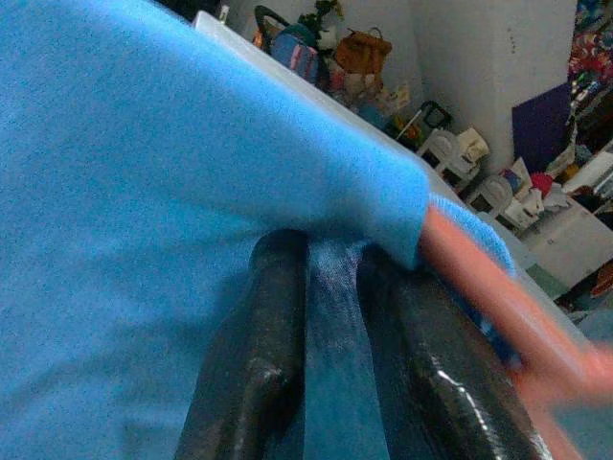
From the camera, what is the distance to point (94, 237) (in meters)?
0.10

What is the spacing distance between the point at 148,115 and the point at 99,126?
0.044 ft

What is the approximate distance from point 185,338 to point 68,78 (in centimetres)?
6.9

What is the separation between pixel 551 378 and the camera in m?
0.06

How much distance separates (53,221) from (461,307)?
0.316ft

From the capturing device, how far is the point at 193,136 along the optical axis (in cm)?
8.1

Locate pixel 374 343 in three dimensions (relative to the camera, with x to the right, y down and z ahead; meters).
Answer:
(0.013, 0.023, 0.077)

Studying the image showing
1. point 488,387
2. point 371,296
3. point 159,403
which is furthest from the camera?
point 159,403

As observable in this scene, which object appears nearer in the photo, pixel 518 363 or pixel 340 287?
pixel 518 363

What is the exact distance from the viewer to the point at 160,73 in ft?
0.25

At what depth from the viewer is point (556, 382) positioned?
0.208 feet

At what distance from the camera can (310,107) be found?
75 millimetres

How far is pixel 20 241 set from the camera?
0.306 feet

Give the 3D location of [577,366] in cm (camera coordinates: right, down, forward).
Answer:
(4.3, 2.3, 6.2)

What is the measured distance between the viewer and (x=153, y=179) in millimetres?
92

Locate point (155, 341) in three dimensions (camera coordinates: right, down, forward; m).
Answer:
(-0.042, 0.031, 0.105)

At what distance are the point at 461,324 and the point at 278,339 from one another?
3.0cm

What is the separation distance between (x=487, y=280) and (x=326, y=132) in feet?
0.13

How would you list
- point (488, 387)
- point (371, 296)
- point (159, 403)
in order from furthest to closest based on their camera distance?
point (159, 403), point (371, 296), point (488, 387)

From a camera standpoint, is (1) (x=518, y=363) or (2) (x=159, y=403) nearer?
(1) (x=518, y=363)

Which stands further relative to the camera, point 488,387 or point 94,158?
point 94,158

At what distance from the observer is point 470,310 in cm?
7.1

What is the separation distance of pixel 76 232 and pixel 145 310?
1.05 inches
